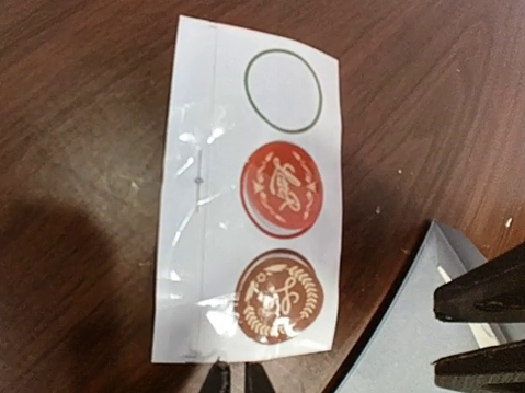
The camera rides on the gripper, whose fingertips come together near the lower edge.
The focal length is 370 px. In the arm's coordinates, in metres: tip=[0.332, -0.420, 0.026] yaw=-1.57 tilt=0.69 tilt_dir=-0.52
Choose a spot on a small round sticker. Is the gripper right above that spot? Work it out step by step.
Small round sticker: at (282, 182)
Going straight down, the gripper lands at: (216, 361)
Offset right in the image ≈ 0.023 m
Offset up in the image ≈ 0.060 m
Image right, in the arm's axes = (cos(yaw), sin(yaw)) = (cos(-1.57), sin(-1.57)) = (0.001, -1.000)
Image up, in the arm's axes = (-sin(yaw), cos(yaw)) = (1.000, 0.001)
Move = offset right × image right + offset up × image up = 0.023 × (0.001, -1.000) + 0.060 × (1.000, 0.001) = (0.060, -0.023) m
New position = tip + move = (0.332, -0.420) + (0.060, -0.023) = (0.392, -0.443) m
Distance to move = √(0.060² + (-0.023)²) = 0.064 m
Lined up (within 0.02 m)? 0.064 ≥ 0.02, so no
